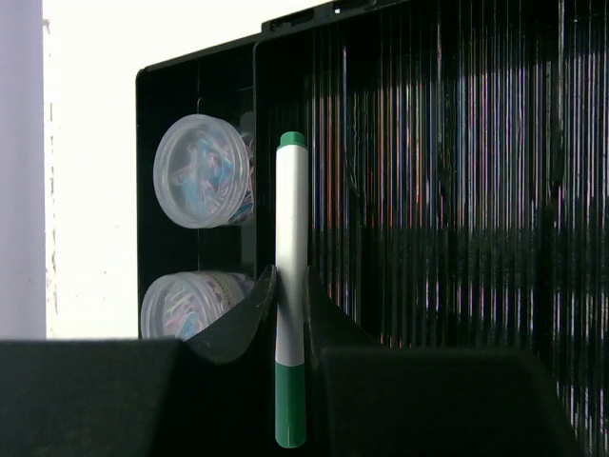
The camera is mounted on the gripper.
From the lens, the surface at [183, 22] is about 271mm away.
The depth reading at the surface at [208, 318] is 197mm.
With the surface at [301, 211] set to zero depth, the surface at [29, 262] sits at 230mm.
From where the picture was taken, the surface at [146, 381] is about 36mm away.
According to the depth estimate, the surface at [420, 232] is 182mm from the camera.
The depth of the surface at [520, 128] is 162mm.
